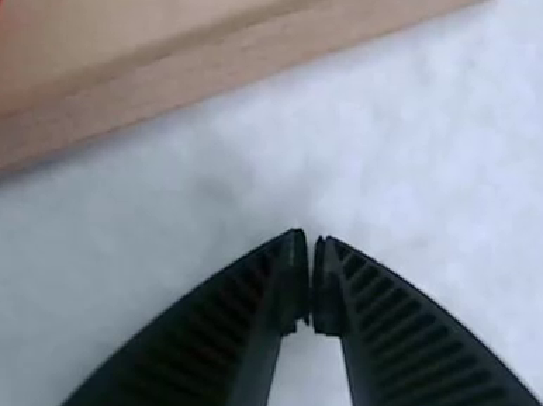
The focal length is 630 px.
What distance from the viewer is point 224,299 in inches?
4.56

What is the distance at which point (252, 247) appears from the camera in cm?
14.7

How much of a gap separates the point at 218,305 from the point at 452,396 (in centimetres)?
4.5

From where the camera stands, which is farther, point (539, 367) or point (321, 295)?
point (539, 367)

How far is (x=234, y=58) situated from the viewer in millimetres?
128

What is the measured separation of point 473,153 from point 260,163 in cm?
5.0

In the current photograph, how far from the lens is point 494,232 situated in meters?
0.146

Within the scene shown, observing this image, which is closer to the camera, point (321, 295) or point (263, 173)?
point (321, 295)

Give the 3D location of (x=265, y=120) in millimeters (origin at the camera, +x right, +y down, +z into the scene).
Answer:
(-1, -19, 145)

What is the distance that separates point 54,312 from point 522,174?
0.111 meters

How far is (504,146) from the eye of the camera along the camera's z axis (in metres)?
0.144

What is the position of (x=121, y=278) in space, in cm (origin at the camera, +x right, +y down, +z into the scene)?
(-3.3, 1.7, 14.8)

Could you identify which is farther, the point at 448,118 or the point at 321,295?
the point at 448,118

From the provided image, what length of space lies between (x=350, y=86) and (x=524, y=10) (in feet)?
0.147

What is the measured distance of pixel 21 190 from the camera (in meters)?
0.147

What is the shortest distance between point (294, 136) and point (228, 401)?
0.070 metres

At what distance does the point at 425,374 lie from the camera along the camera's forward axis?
0.304ft

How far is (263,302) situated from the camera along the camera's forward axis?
0.113m

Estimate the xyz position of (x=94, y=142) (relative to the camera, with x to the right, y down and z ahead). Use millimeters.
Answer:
(-39, -14, 147)

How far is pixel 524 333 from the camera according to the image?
0.148 meters

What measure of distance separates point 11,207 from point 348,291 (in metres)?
0.079
